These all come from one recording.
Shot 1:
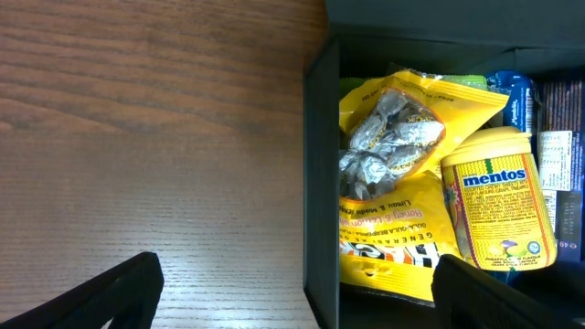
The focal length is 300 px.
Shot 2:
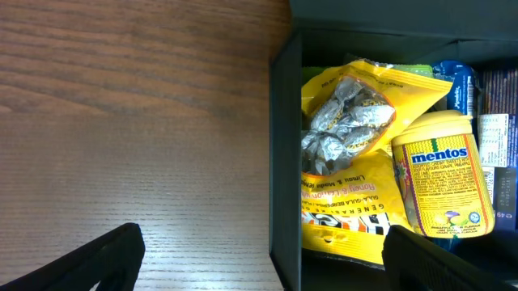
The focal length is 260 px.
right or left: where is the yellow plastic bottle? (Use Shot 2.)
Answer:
right
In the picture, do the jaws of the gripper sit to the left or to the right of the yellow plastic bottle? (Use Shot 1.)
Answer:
left
